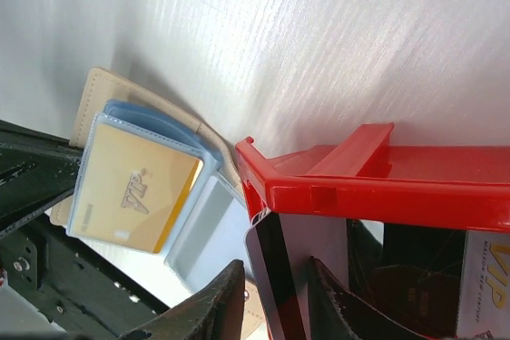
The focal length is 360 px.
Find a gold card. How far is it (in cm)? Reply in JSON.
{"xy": [138, 180], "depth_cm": 19.2}
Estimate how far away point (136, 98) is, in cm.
18.2
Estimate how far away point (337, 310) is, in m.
0.09
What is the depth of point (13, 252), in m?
0.33
